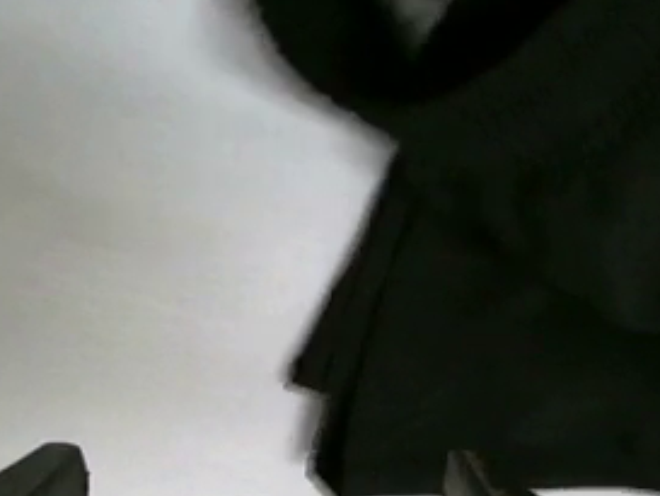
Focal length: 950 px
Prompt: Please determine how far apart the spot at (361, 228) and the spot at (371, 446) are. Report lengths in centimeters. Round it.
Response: 8 cm

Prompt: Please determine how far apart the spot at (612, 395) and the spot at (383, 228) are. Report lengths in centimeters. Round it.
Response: 10 cm

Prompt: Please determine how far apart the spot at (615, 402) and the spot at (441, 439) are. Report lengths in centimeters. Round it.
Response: 6 cm

